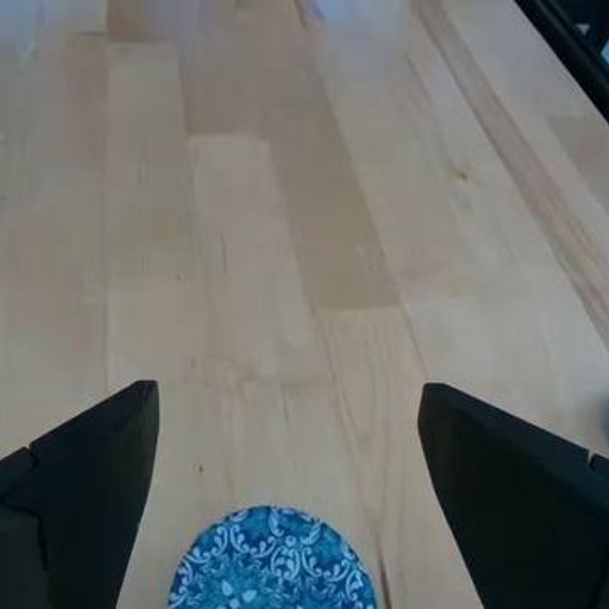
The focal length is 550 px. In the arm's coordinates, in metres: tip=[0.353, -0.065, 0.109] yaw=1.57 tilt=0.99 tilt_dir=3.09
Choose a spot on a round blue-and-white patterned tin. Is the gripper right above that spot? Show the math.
Round blue-and-white patterned tin: pixel (274, 559)
Going straight down, the gripper lands at: (252, 519)
Offset right in the image: about 0.007 m
Offset up in the image: about -0.012 m
Image right, in the arm's axes = (cos(yaw), sin(yaw)) = (cos(1.57), sin(1.57)) = (0.001, 1.000)
Image up, in the arm's axes = (-sin(yaw), cos(yaw)) = (-1.000, 0.001)
Move = offset right * image right + offset up * image up = 0.007 * (0.001, 1.000) + (-0.012) * (-1.000, 0.001) = (0.012, 0.007) m
Target = tip + move = (0.353, -0.065) + (0.012, 0.007) = (0.365, -0.058) m
Length of the move = sqrt(0.012^2 + 0.007^2) = 0.014 m
Lined up (within 0.02 m)? 0.014 < 0.02, so yes
